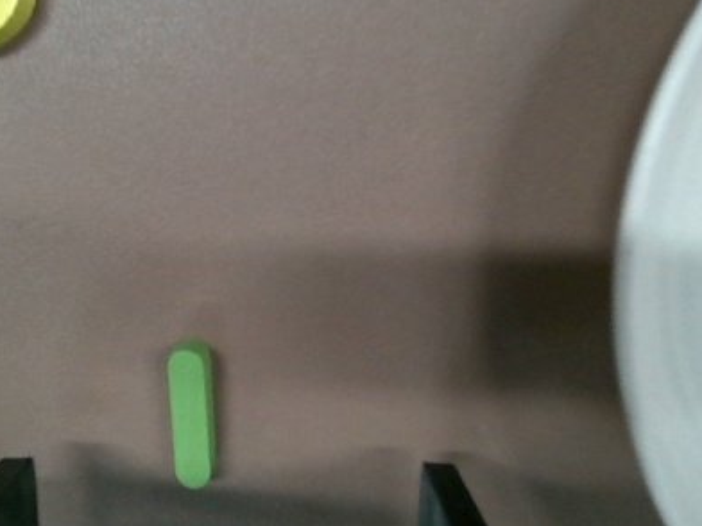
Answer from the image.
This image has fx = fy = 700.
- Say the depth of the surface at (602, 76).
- It's roughly 0.145 m from the lens.
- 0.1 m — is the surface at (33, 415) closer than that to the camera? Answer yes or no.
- no
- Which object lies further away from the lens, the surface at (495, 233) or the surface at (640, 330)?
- Looks like the surface at (495, 233).
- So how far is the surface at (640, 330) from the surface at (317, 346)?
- Estimated: 0.065 m.
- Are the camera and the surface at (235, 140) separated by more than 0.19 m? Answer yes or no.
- no
